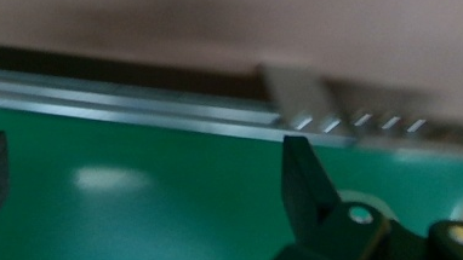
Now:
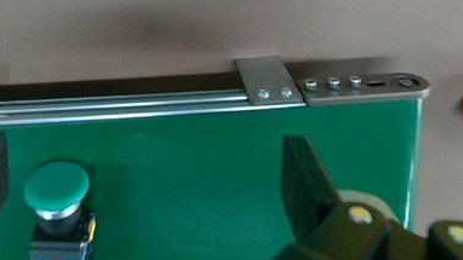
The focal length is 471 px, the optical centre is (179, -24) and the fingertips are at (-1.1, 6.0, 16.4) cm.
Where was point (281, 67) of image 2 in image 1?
[323, 86]
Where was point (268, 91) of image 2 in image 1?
[310, 115]
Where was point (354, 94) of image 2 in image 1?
[412, 139]
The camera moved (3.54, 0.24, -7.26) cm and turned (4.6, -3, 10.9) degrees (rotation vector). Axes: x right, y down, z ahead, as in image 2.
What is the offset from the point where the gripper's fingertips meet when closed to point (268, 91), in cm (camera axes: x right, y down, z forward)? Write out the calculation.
Same point in image 1: (310, 115)
Lens distortion: small
Without the rotation = (310, 115) rotated by (-4.6, 3, -10.9) degrees = (369, 129)
Disparity in x = 369 - 268 = 101 px
Pixels from centre = 369 - 179 = 190 px
Depth = (focal length · move right - pixels from centre · move ahead) / disparity = (471 · 3.54 - 190 · (-7.26)) / 101 = (1667.34 - (-1379.4)) / 101 = 3046.74 / 101 = 30.2 cm
Right of the camera = (x - centre x) · depth / focal length = (268 - 179) · 30.2 / 471 = 5.7 cm
Down from the camera = (y - centre y) · depth / focal length = (91 - (-24)) · 30.2 / 471 = 7.4 cm
Offset = (right, down, depth) - fingertips = (5.7, 7.4, 30.2) - (-1.1, 6.0, 16.4) = (6.8, 1.4, 13.8) cm
Between the fingers? no
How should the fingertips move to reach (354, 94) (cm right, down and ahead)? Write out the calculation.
Same point in image 1: (412, 139)
Lens distortion: small
Without the rotation = (412, 139) rotated by (-4.6, 3, -10.9) degrees = (483, 135)
Disparity in x = 483 - 354 = 129 px
Pixels from centre = 483 - 179 = 304 px
Depth = (focal length · move right - pixels from centre · move ahead) / disparity = (471 · 3.54 - 304 · (-7.26)) / 129 = (1667.34 - (-2207.04)) / 129 = 3874.38 / 129 = 30.0 cm
Right of the camera = (x - centre x) · depth / focal length = (354 - 179) · 30.0 / 471 = 11.1 cm
Down from the camera = (y - centre y) · depth / focal length = (94 - (-24)) · 30.0 / 471 = 7.5 cm
Offset = (right, down, depth) - fingertips = (11.1, 7.5, 30.0) - (-1.1, 6.0, 16.4) = (12.2, 1.5, 13.6) cm
Between the fingers? no
